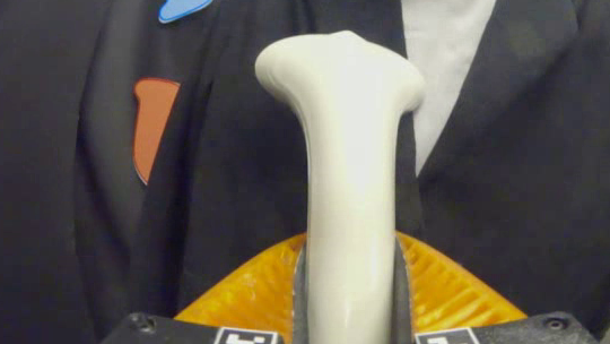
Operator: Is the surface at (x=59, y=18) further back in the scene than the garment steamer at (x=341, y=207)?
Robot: yes
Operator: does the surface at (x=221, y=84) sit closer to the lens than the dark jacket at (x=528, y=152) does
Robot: no
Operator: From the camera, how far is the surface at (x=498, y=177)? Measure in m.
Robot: 0.210 m
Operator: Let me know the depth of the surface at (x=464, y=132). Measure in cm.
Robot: 20.5 cm
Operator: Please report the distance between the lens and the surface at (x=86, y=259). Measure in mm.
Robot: 855 mm
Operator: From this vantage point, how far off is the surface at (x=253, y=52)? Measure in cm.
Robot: 24.3 cm
